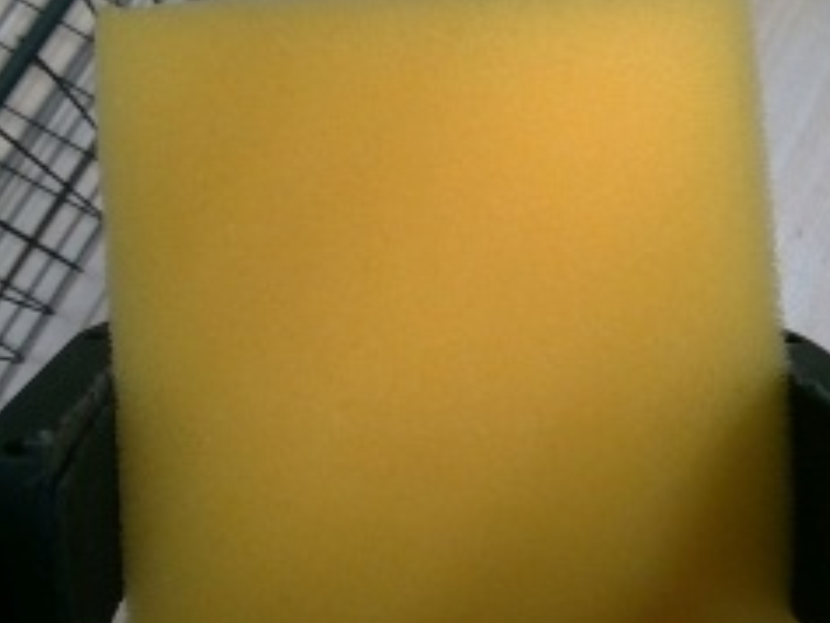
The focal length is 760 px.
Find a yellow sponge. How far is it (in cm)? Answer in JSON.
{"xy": [436, 362], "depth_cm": 7.6}
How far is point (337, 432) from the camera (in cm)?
7.6
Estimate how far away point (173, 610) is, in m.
0.077
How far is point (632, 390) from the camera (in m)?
0.076
